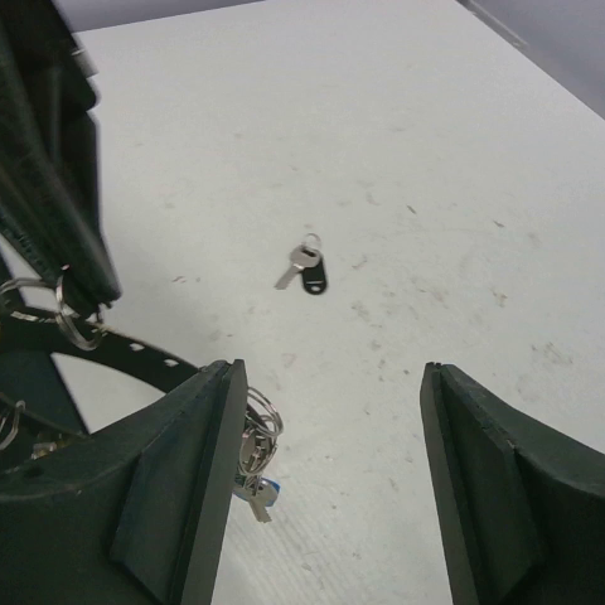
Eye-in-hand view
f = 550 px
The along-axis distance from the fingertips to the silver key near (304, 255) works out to 261 millimeters.
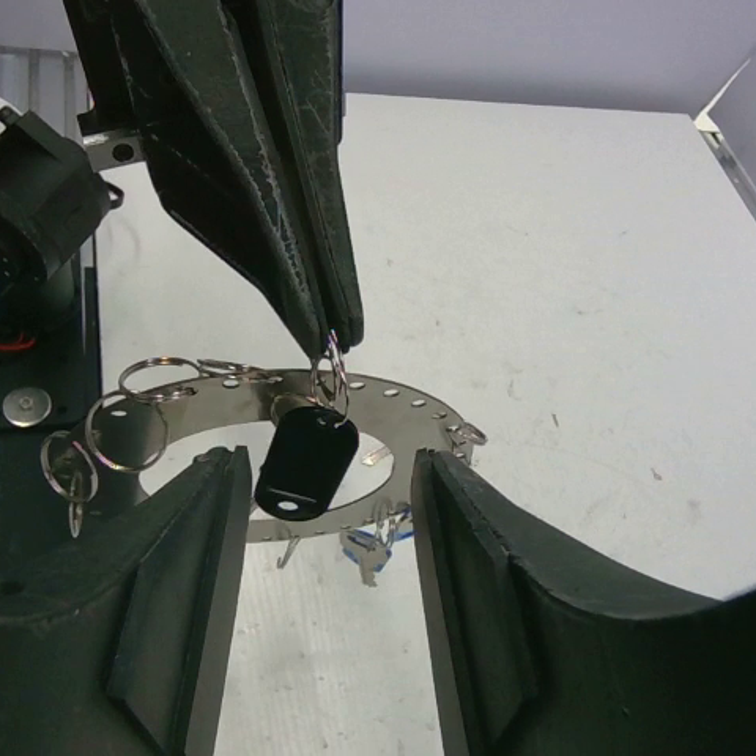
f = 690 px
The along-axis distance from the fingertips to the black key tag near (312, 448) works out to 10 millimeters.
